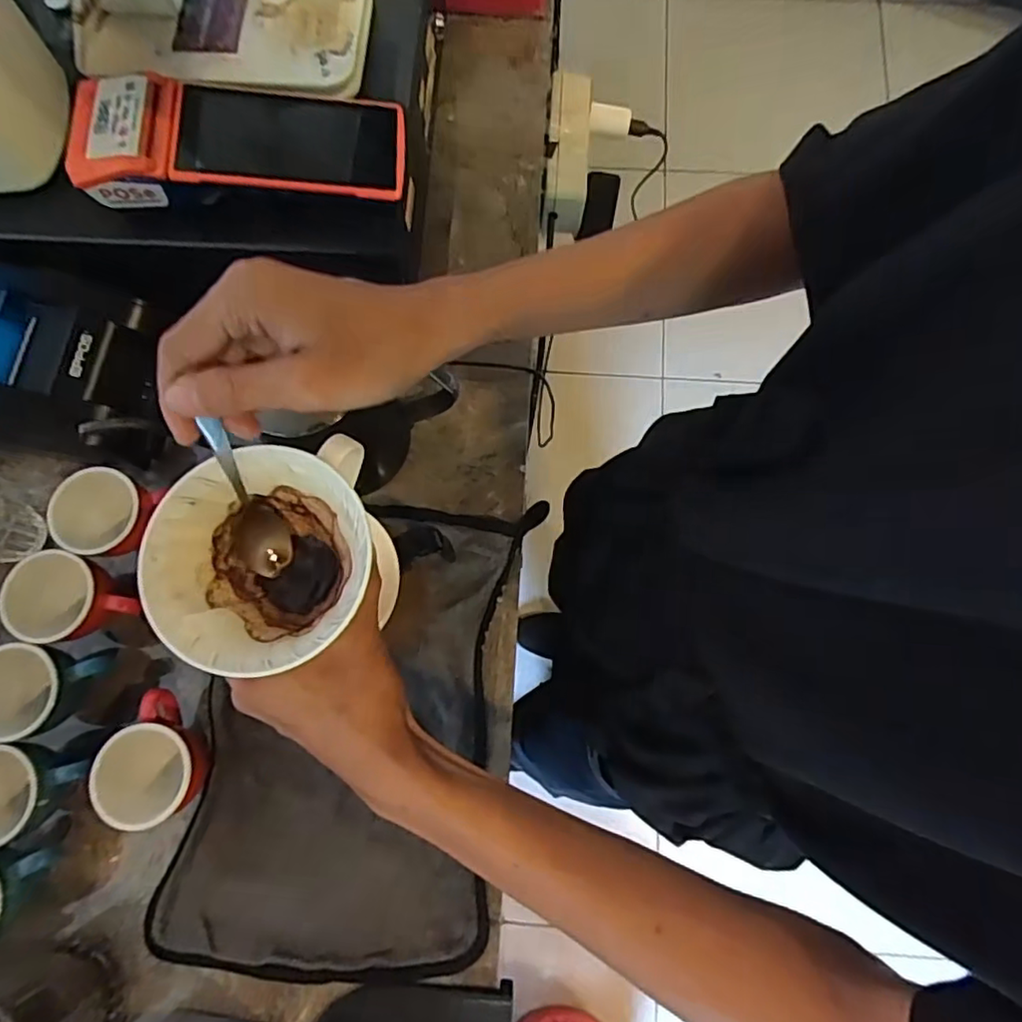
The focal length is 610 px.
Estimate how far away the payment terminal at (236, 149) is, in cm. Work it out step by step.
Opposite edges: (66, 141), (407, 141)
Physical span ≈ 23.7 cm
Apparent span = 407 − 66 = 341 px
Distance from the camera = focal length × physical span / apparent span = 610 × 23.7 / 341 = 42.4 cm
